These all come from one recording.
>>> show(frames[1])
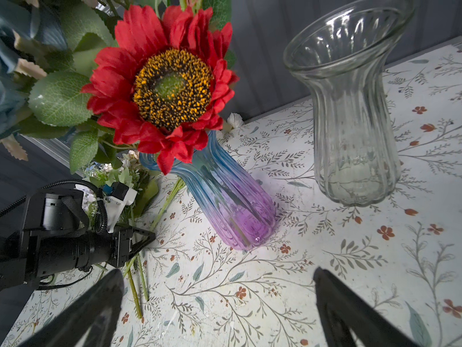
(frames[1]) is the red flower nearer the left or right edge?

Right.

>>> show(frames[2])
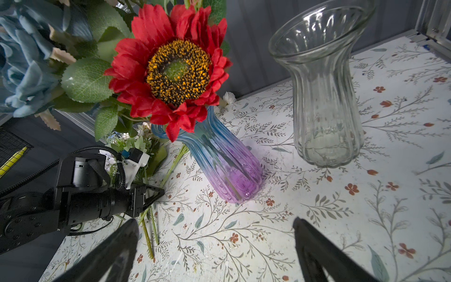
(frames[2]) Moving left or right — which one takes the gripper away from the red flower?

Left.

